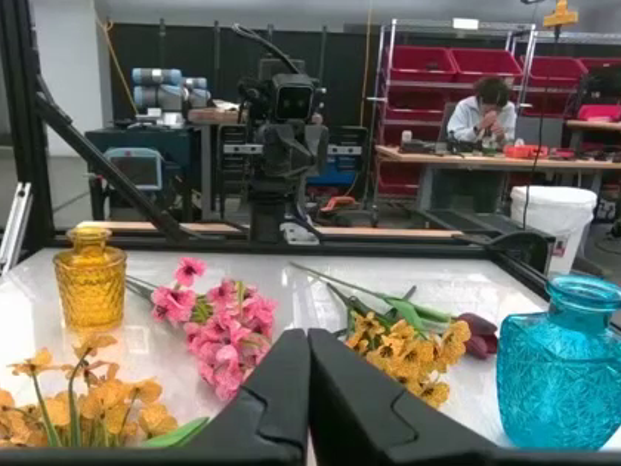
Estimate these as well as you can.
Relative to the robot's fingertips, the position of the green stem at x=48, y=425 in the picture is lower.
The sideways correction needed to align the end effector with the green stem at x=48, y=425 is 14.8 cm left.
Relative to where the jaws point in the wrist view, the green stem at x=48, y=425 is 14.7 cm down.
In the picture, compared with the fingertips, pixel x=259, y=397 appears lower.
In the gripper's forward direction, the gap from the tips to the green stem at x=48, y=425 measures 15.3 cm.
